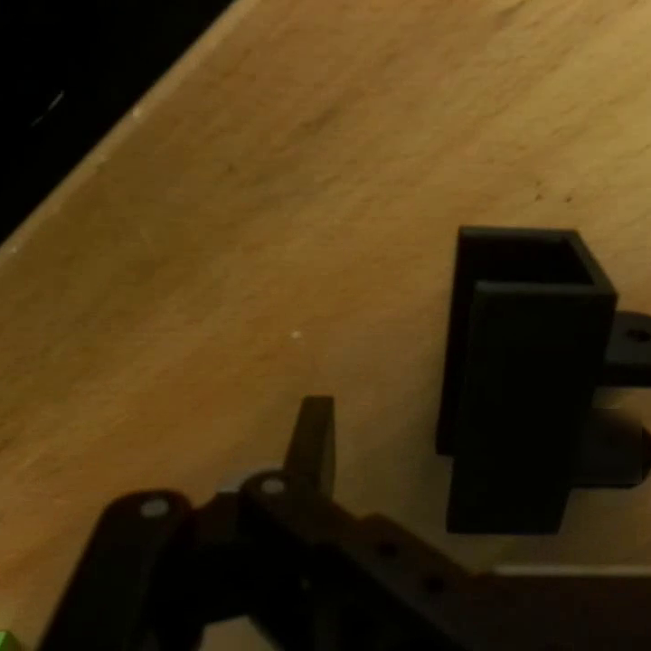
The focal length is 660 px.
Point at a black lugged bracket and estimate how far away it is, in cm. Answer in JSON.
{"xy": [544, 344], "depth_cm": 14.4}
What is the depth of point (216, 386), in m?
0.198
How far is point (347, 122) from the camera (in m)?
0.157
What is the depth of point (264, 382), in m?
0.197
